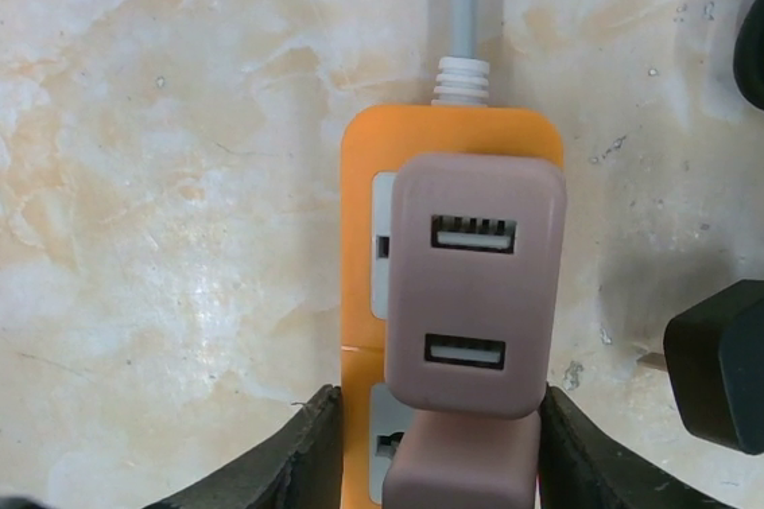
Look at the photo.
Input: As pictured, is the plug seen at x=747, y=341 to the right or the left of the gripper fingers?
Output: Right.
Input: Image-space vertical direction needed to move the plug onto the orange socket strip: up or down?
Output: Up.
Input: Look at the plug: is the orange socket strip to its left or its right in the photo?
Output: Left.
